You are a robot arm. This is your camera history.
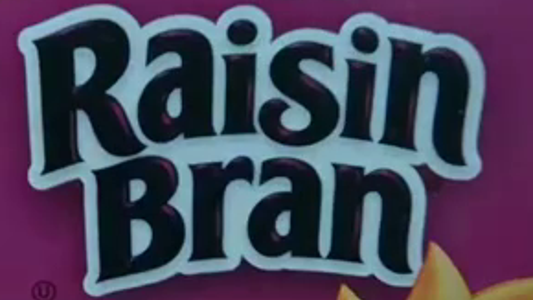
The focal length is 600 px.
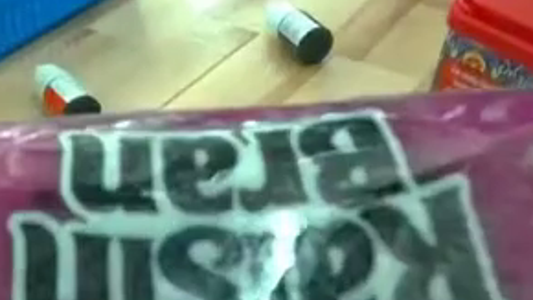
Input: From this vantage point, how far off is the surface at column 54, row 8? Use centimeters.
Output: 31.8 cm
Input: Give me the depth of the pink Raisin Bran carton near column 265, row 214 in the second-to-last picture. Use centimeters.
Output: 6.2 cm
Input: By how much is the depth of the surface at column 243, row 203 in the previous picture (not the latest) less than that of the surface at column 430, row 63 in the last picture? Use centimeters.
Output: 25.2 cm
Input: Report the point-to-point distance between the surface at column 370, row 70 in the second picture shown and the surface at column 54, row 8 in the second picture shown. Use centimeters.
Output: 16.8 cm
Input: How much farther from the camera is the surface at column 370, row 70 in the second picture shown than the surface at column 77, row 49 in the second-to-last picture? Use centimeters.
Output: 25.0 cm
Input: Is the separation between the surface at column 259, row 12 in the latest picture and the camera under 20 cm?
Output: no
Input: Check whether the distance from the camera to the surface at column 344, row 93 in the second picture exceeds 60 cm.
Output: no
